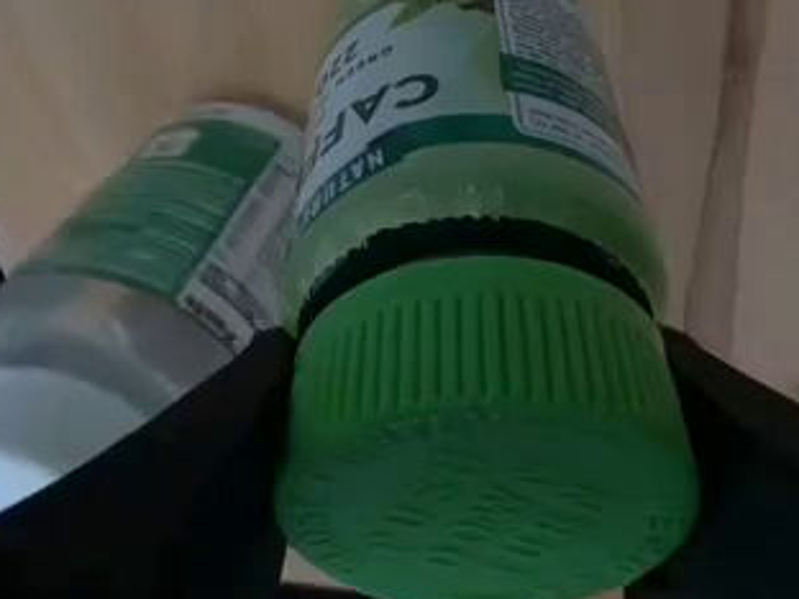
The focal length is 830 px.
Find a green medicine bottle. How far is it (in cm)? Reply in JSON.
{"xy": [490, 485], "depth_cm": 8.1}
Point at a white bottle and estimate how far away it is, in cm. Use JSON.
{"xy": [137, 300], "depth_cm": 14.6}
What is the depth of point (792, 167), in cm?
24.1
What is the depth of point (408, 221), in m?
0.094
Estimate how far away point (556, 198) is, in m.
0.096
